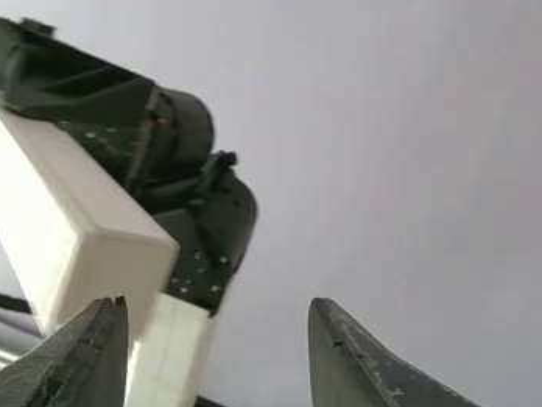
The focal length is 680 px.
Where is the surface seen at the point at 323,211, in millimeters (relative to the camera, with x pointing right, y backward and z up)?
(60, -800, -10)

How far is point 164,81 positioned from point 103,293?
0.664 meters

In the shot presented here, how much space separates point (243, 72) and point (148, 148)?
0.468m

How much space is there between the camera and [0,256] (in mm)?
901

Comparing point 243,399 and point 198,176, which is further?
point 243,399

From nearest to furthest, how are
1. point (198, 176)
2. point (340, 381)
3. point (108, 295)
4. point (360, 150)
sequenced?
point (340, 381) → point (108, 295) → point (198, 176) → point (360, 150)

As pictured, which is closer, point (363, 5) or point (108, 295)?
point (108, 295)

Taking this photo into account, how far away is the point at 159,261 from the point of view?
0.527 feet

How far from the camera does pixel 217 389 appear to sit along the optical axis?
89.7 centimetres

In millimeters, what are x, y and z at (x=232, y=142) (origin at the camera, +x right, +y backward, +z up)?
(-46, -796, 71)

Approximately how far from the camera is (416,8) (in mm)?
719

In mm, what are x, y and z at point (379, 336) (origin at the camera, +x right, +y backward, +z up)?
(131, -831, -162)

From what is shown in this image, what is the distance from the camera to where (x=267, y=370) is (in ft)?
2.865

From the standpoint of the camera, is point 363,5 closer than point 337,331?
No

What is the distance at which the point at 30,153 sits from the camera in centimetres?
19.4

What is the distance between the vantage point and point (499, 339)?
804 millimetres

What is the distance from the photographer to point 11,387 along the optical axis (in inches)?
3.49

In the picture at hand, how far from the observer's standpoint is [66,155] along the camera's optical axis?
0.672 feet

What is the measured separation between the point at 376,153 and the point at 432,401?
693 mm

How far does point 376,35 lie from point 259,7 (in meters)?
0.131

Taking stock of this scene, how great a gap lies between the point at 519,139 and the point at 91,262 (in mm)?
665

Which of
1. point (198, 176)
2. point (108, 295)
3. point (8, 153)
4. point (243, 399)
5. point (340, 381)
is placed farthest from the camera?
point (243, 399)

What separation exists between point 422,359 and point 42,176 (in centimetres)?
72.3
